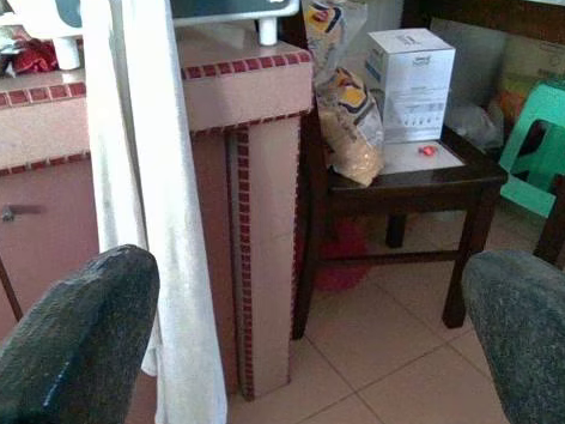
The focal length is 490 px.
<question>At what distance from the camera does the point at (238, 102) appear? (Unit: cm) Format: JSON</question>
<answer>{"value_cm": 61.4}</answer>
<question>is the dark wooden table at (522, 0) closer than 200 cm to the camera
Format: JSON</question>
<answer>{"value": true}</answer>
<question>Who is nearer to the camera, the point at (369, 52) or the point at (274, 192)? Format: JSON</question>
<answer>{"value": "point at (274, 192)"}</answer>
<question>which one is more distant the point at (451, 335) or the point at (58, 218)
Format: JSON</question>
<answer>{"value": "point at (451, 335)"}</answer>
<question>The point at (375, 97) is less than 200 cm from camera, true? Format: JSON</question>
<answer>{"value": true}</answer>
